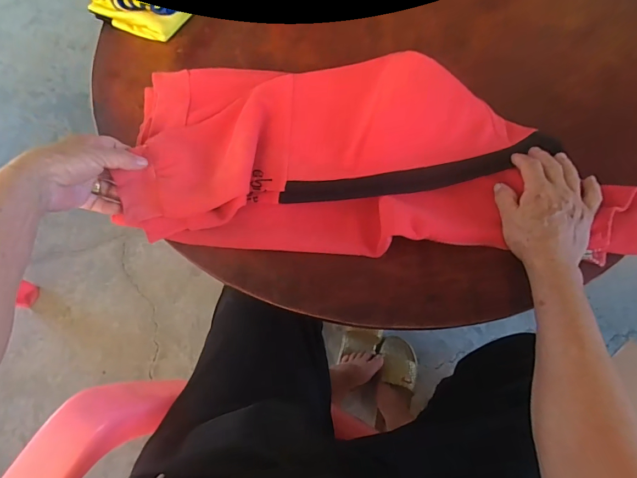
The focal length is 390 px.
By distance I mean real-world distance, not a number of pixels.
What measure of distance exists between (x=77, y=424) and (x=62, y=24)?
1.740 metres

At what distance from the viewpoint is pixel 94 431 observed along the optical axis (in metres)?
0.346

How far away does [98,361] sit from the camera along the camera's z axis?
36.66 inches

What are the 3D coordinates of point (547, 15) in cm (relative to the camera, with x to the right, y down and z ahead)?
(36.4, -35.5, 61.2)

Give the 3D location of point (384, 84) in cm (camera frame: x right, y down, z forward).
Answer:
(8.1, -18.9, 47.2)

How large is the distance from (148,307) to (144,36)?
0.656m

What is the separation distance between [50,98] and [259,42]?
116.9 centimetres

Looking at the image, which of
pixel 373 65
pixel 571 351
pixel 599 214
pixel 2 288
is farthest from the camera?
pixel 373 65

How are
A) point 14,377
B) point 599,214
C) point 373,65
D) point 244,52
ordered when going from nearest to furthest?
point 599,214 → point 373,65 → point 244,52 → point 14,377

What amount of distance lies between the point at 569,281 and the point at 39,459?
49.3cm

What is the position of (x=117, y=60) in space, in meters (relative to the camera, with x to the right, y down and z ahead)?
(-0.290, -0.258, 0.560)

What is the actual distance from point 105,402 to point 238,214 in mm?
229

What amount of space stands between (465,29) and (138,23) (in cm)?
48.7

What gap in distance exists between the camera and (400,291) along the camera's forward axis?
40.9 centimetres

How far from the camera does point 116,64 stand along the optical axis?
0.557m

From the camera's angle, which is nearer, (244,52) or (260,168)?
(260,168)

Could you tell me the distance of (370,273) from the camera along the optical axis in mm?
419

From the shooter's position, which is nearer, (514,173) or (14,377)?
(514,173)

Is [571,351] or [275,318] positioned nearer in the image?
[571,351]

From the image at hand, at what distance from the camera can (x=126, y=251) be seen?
41.54 inches

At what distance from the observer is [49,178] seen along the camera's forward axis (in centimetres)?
35.2

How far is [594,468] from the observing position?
0.904 ft

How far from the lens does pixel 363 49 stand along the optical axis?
56.0 cm
